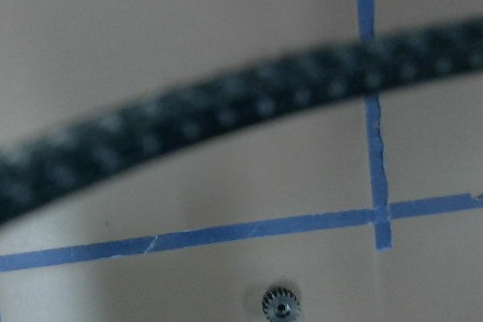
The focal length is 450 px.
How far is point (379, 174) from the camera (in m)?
0.266
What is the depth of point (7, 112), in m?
0.259
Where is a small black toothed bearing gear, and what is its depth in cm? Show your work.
Position in the image: (281, 304)
Edges: (267, 292), (294, 320)
Size in the image = sqrt((294 - 267)^2 + (320 - 292)^2) = 39 px
Real size: about 2.5 cm
Depth = focal length * real size / size in the image = 450 * 2.5 / 39 = 28.8 cm
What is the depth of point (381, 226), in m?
0.270
